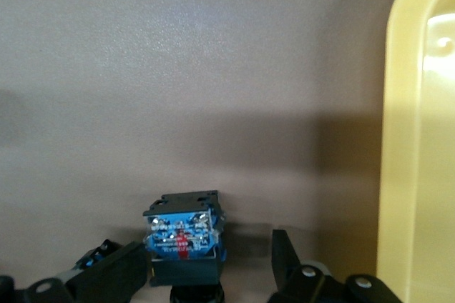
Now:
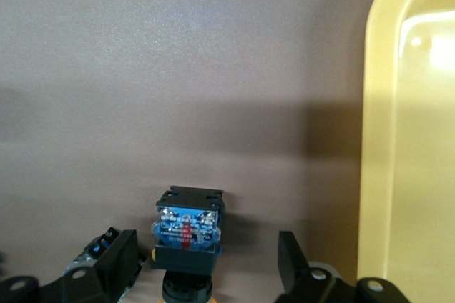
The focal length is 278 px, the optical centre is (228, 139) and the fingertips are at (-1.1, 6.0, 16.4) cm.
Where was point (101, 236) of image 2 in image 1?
[95, 249]
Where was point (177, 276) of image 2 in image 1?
[181, 290]
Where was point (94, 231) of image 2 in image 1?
[88, 243]
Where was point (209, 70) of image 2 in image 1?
[214, 73]
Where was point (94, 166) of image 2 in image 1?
[91, 173]
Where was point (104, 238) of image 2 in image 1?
[98, 251]
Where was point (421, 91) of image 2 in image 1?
[446, 99]
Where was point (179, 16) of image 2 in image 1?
[184, 15]
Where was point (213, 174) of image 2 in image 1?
[217, 184]
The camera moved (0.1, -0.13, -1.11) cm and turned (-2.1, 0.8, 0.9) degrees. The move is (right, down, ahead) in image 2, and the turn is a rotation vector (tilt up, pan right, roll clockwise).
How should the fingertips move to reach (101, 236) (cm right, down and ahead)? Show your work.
Match in image 1: (95, 249)
Lens distortion: small
With the camera's turn undone = (95, 249) rotated by (2.1, -0.8, -0.9) degrees = (94, 240)
Parallax in x = 94 − 101 = -7 px, too small to triangulate
Estimated depth ≈ 16.8 cm
Right of the camera = (x − centre x) × depth / focal length = (101 − 228) × 16.8 / 278 = -7.7 cm
Down from the camera = (y − centre y) × depth / focal length = (236 − 139) × 16.8 / 278 = 5.9 cm
From the fingertips = (right, down, depth) − fingertips = (-7.7, 5.9, 16.8) − (-1.1, 6.0, 16.4) = (-6.6, -0.1, 0.4) cm
Would the fingertips close on that exact spot? no
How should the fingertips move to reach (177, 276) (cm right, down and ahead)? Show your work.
Match in image 1: (181, 290)
Lens distortion: small
With the camera's turn undone = (181, 290) rotated by (2.1, -0.8, -0.9) degrees = (180, 278)
Parallax in x = 180 − 177 = 3 px, too small to triangulate
Estimated depth ≈ 14.7 cm
Right of the camera = (x − centre x) × depth / focal length = (177 − 228) × 14.7 / 278 = -2.7 cm
Down from the camera = (y − centre y) × depth / focal length = (276 − 139) × 14.7 / 278 = 7.2 cm
From the fingertips = (right, down, depth) − fingertips = (-2.7, 7.2, 14.7) − (-1.1, 6.0, 16.4) = (-1.6, 1.2, -1.7) cm
Would the fingertips close on that exact spot? maybe
